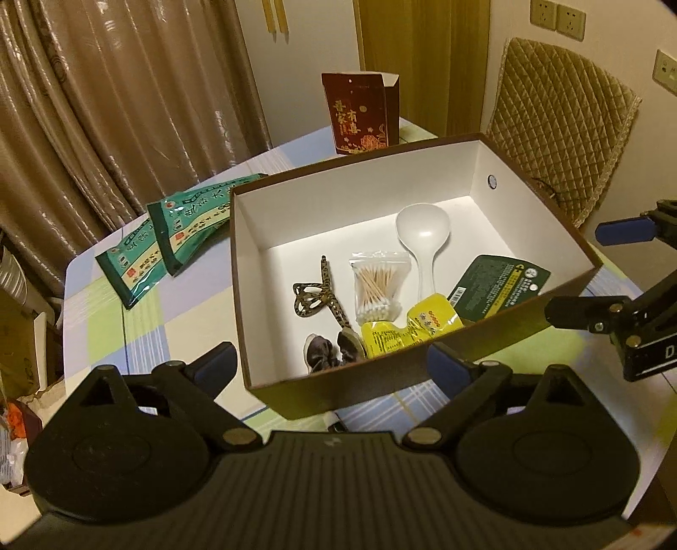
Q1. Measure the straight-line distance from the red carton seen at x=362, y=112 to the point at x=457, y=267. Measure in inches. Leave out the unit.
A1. 11.5

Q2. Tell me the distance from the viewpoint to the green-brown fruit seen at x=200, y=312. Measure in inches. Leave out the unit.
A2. not visible

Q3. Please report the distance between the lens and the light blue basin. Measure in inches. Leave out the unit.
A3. not found

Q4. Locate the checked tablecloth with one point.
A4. x=140, y=321

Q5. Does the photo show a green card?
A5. yes

